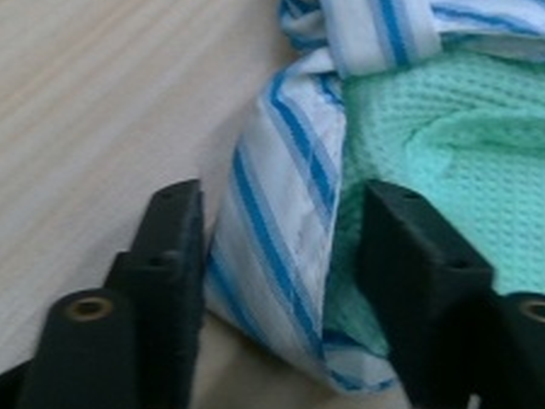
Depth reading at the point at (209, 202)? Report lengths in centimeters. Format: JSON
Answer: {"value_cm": 10.9}
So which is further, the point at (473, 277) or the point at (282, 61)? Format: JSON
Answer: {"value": "point at (282, 61)"}
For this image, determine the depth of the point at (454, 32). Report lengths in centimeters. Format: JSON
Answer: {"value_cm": 11.0}
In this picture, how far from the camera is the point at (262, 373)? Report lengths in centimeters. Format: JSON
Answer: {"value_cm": 10.8}
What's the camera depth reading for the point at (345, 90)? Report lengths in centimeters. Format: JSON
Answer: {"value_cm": 11.3}
